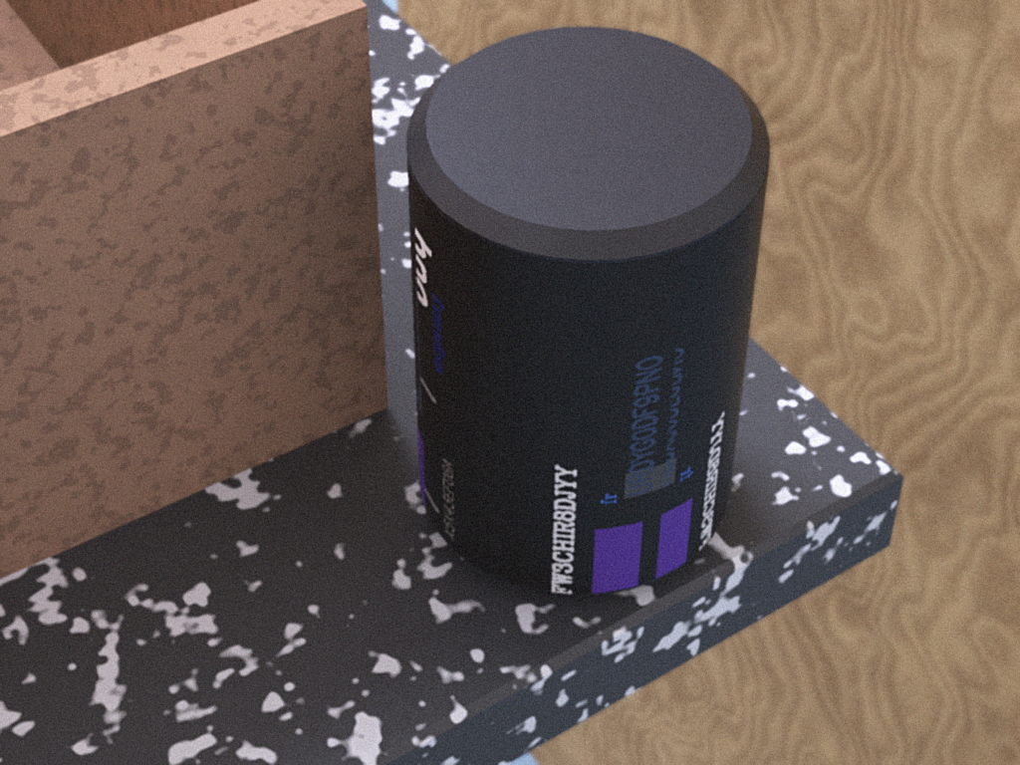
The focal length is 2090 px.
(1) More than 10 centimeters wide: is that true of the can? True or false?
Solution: false
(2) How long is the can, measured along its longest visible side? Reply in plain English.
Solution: 12.6 centimeters, roughly.
